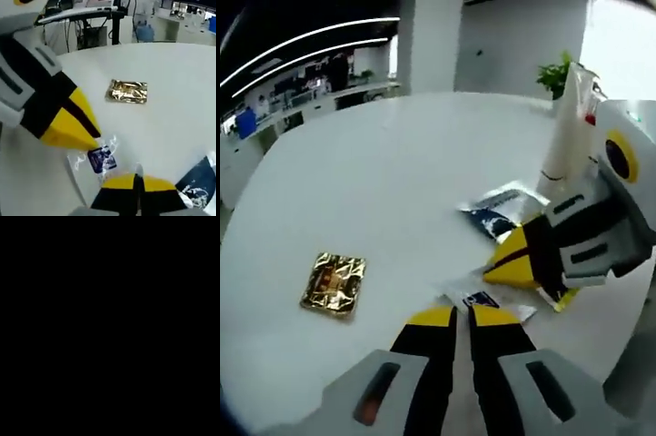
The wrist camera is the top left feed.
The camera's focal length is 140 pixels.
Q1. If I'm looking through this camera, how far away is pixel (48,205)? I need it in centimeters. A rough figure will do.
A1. 10 cm

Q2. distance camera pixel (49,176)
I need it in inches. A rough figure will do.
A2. 5 in

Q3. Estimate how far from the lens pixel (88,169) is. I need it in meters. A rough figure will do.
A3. 0.13 m

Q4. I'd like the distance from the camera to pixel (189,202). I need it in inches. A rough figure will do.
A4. 3 in

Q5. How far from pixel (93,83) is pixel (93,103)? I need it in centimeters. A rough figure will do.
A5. 6 cm

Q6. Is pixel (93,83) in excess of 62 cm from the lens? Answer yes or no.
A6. No

